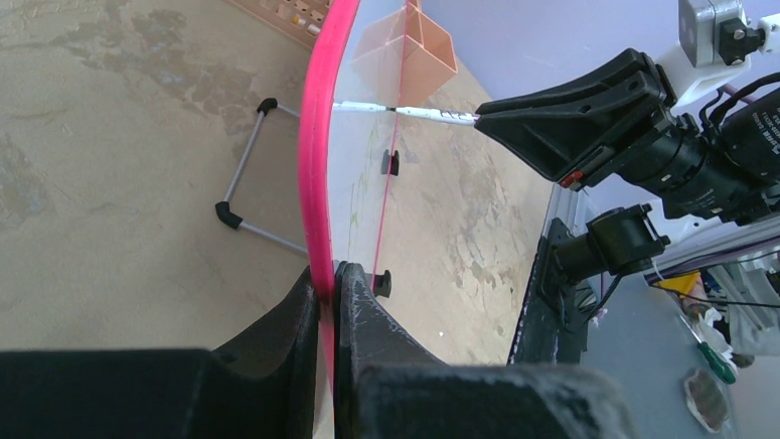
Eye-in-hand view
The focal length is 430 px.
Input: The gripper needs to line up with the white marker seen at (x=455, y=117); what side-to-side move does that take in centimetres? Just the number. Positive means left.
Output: -8.8
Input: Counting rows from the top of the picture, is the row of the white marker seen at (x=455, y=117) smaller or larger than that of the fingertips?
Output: smaller
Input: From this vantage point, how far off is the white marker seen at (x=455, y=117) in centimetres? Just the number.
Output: 36.4
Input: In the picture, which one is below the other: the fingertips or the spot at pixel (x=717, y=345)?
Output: the spot at pixel (x=717, y=345)
